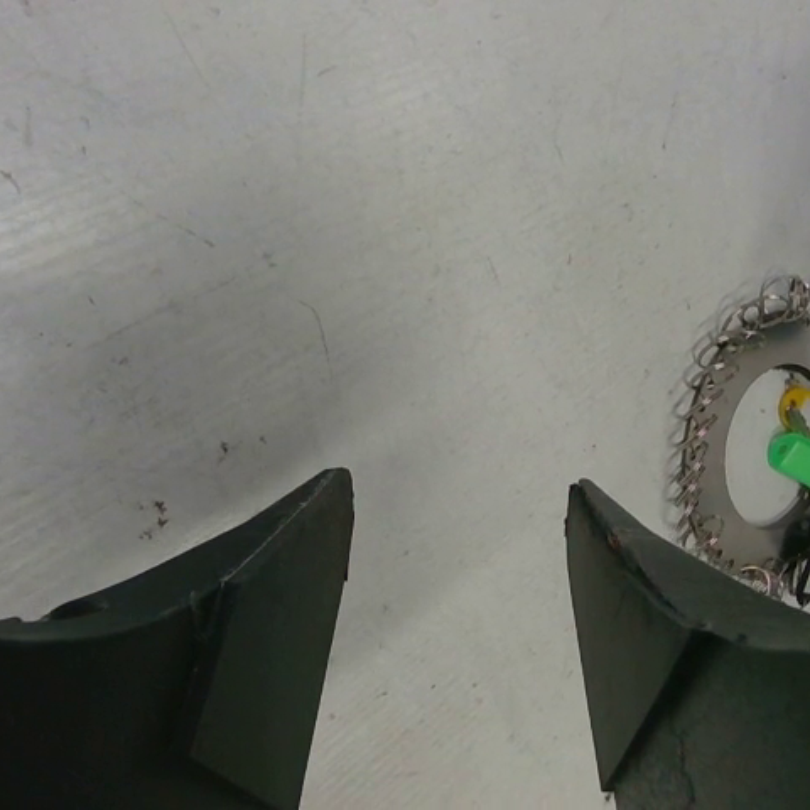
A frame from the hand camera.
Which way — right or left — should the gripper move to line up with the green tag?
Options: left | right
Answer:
right
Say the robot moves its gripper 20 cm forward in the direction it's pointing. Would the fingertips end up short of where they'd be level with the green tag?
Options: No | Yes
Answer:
No
